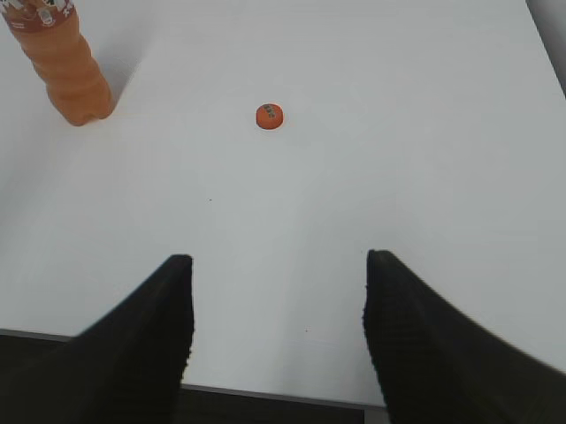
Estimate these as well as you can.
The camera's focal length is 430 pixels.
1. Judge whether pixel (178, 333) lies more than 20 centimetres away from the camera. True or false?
false
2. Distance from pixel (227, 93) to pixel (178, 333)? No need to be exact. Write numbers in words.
forty-three centimetres
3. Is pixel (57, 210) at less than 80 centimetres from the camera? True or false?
true
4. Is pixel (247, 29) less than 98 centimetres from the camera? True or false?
true
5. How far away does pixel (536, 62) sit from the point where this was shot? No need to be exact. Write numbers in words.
fifty-three centimetres
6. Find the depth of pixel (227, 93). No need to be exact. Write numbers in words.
fifty centimetres
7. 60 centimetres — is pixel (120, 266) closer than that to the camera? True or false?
true
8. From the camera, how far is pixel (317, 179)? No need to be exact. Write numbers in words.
forty-two centimetres
